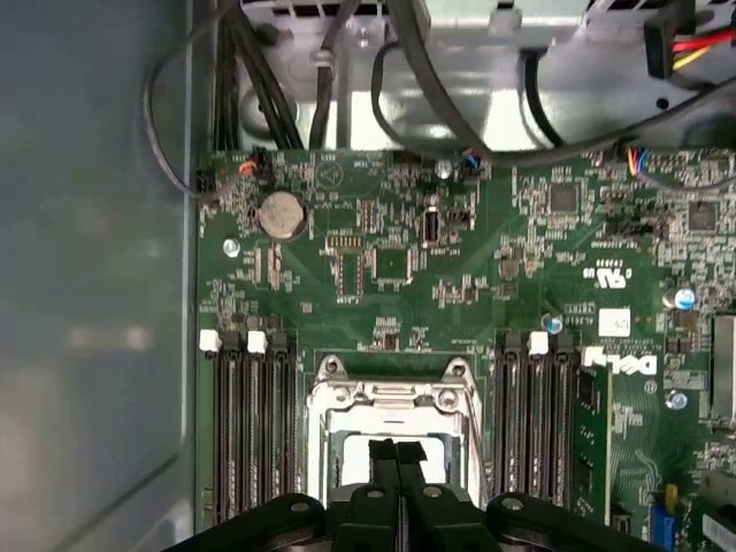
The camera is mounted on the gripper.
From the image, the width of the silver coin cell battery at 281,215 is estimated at 2 cm.
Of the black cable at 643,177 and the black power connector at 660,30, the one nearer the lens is the black power connector.
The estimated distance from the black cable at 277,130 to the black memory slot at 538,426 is 18 cm.
